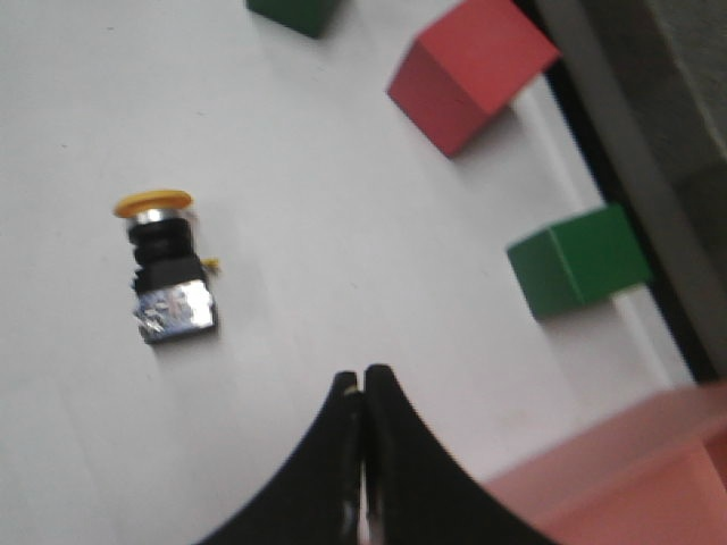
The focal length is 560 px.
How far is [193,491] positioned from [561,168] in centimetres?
28.5

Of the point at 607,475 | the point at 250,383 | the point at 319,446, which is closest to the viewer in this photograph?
the point at 319,446

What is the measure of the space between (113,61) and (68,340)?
0.15 m

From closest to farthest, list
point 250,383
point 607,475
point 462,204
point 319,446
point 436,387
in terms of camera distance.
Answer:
point 319,446 → point 607,475 → point 250,383 → point 436,387 → point 462,204

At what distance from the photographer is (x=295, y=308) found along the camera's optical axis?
1.014ft

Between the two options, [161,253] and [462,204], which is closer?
[161,253]

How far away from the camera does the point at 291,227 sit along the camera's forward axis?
319mm

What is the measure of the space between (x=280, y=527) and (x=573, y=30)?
357mm

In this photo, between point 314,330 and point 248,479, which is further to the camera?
point 314,330

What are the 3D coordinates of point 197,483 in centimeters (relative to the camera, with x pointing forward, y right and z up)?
(28.0, -8.1, -11.1)

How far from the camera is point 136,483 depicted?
0.900 feet

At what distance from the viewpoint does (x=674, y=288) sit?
338 millimetres

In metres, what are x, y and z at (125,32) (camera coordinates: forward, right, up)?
(0.322, -0.134, 0.130)

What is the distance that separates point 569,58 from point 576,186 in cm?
8.2

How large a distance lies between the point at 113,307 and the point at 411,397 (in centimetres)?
16.6

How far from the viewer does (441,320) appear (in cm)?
32.5

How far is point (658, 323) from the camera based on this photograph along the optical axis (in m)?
0.35

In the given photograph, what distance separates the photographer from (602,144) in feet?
1.18

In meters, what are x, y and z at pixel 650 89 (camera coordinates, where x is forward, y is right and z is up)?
(0.298, 0.153, 0.090)

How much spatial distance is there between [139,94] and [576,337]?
29.1 centimetres

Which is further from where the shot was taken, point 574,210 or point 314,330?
point 574,210

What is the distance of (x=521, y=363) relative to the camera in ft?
1.08

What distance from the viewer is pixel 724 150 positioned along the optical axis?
0.27 m
